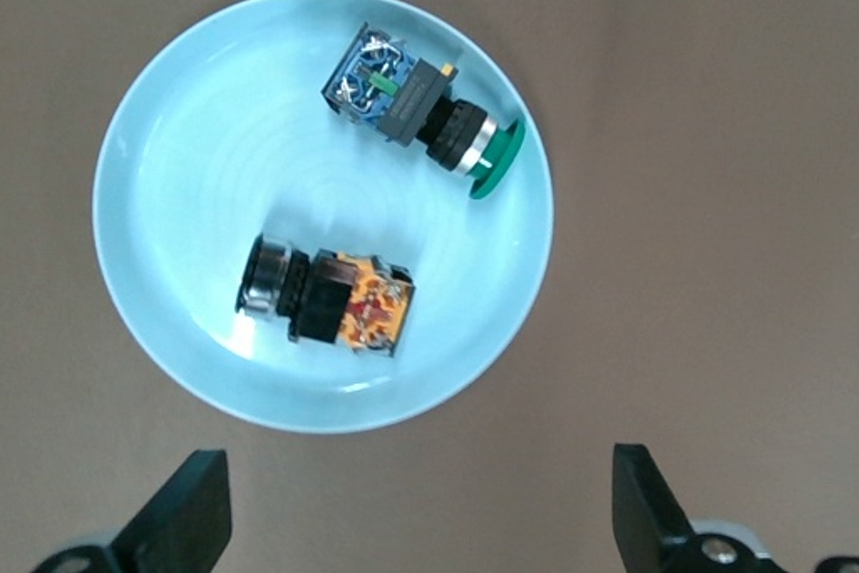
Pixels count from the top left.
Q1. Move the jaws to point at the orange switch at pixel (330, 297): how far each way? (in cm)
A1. Move the gripper 4 cm left and 2 cm up.

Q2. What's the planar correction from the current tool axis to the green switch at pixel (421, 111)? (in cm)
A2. 1 cm left and 10 cm up to line up with the green switch at pixel (421, 111).

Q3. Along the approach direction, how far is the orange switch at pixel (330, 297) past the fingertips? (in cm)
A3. Roughly 10 cm ahead of the tips.

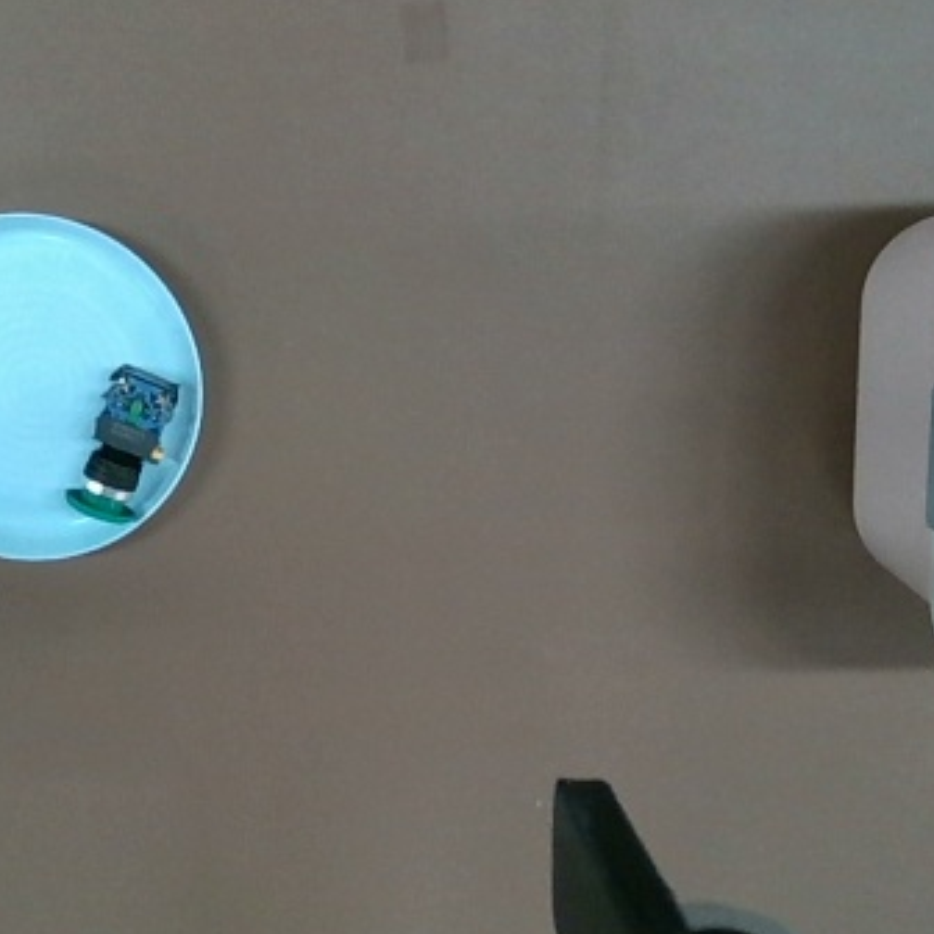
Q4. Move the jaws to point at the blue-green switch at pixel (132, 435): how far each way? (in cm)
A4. Move the gripper 8 cm left and 1 cm up.

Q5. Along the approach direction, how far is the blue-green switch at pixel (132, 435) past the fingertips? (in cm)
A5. Roughly 39 cm ahead of the tips.

